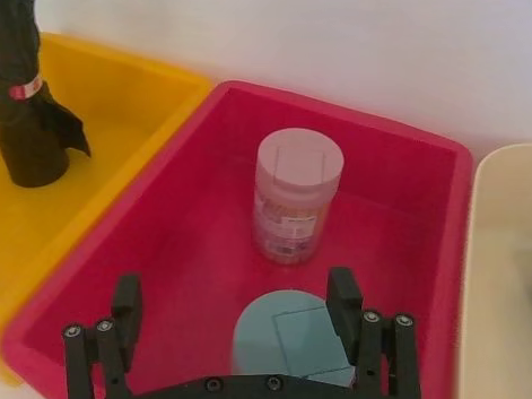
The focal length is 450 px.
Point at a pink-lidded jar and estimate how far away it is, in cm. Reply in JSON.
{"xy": [301, 163], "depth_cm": 25.6}
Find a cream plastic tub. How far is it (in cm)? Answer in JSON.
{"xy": [516, 376], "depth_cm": 25.7}
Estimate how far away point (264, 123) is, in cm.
34.0
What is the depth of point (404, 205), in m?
0.328
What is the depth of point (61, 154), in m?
0.354
